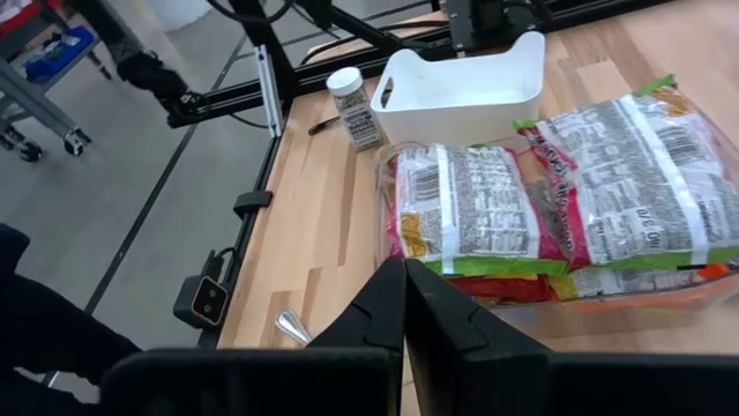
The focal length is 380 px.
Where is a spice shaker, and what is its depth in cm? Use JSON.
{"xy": [344, 82], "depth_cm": 45.4}
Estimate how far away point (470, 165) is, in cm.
28.6
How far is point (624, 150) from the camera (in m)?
0.248
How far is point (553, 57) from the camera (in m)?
0.542
